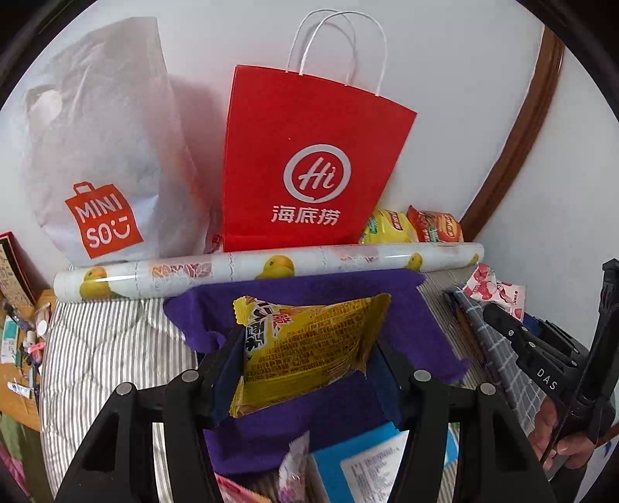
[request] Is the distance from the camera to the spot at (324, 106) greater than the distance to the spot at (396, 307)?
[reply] no
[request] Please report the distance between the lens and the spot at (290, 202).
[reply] 0.300 m
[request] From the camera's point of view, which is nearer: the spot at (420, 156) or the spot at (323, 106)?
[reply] the spot at (323, 106)
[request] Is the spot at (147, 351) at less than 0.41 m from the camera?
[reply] yes
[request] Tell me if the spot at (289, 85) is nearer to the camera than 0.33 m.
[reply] yes
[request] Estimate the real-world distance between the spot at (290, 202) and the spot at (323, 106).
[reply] 0.131 m
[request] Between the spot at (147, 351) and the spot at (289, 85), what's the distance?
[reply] 0.330 m
